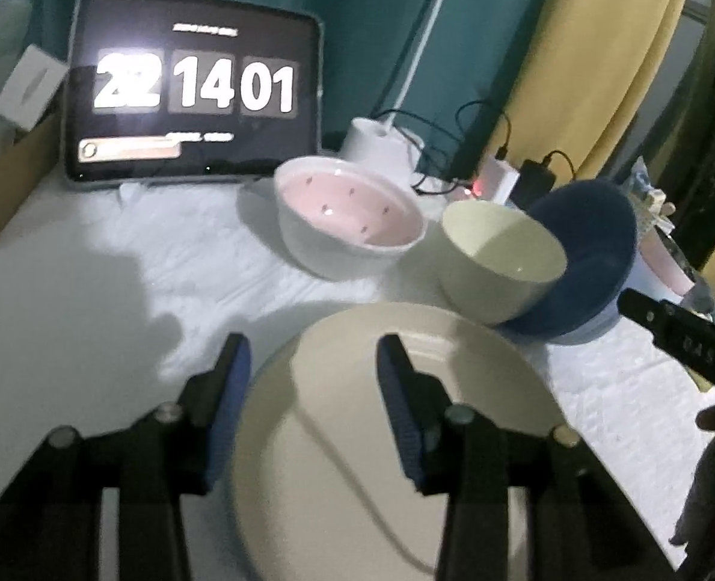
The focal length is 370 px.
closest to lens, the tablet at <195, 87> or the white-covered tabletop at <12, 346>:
white-covered tabletop
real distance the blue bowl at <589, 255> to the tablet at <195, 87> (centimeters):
37
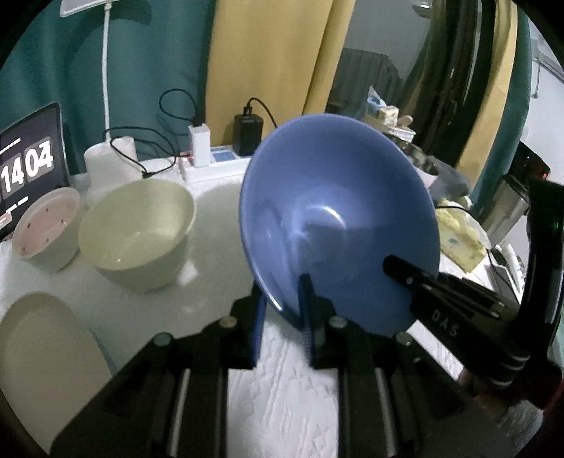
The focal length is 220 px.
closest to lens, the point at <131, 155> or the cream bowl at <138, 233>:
cream bowl at <138, 233>
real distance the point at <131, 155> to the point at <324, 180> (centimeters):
29
